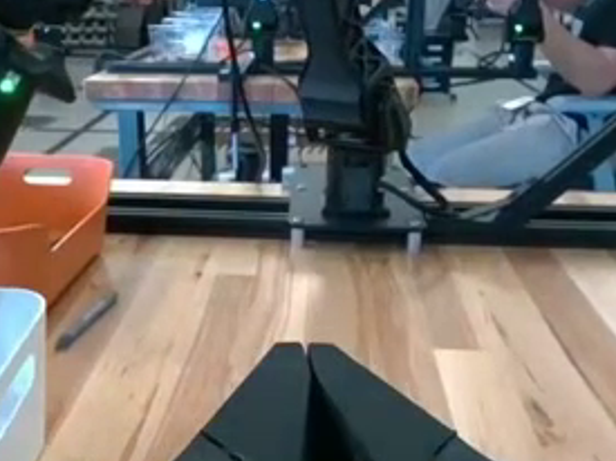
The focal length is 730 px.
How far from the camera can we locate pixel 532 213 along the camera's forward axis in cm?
69.5

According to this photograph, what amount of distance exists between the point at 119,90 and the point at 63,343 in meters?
1.27

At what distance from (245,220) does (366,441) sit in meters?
0.63

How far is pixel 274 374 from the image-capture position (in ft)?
0.30

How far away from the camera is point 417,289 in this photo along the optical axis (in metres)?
0.60

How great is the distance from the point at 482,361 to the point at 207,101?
130.4 cm

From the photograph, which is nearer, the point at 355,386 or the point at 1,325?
the point at 355,386

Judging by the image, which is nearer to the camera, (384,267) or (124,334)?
(124,334)

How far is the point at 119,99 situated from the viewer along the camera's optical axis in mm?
1670

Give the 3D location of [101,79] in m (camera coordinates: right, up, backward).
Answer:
(-0.484, 0.353, -1.672)

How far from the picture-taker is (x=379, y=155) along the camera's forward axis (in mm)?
683

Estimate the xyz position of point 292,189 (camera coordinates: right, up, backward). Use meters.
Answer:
(-0.019, 0.044, -0.780)

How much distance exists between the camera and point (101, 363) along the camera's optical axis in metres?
0.47

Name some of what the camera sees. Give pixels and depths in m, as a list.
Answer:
- table (469,343): 0.512 m

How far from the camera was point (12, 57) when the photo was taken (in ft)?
0.99

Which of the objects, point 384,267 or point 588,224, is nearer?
point 384,267

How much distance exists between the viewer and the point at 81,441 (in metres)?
0.39

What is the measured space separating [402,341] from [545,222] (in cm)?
25.9
